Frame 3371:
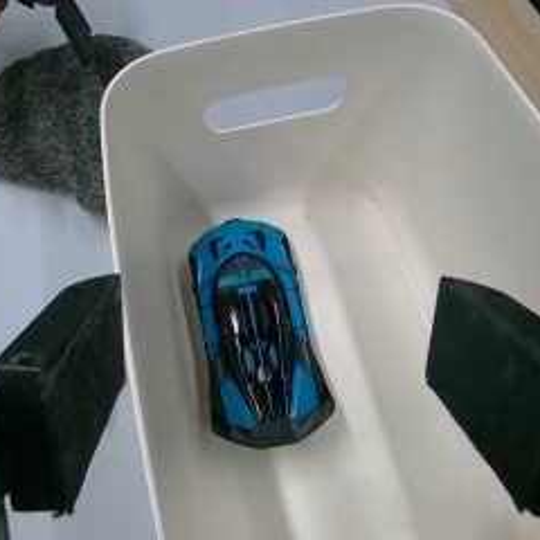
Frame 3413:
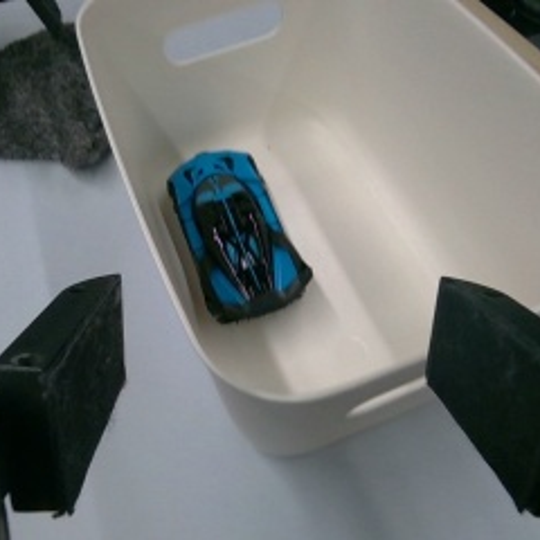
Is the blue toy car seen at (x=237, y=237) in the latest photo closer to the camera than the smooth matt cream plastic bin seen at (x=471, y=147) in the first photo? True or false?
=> false
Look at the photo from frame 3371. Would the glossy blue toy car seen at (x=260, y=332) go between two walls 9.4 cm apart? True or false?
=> true
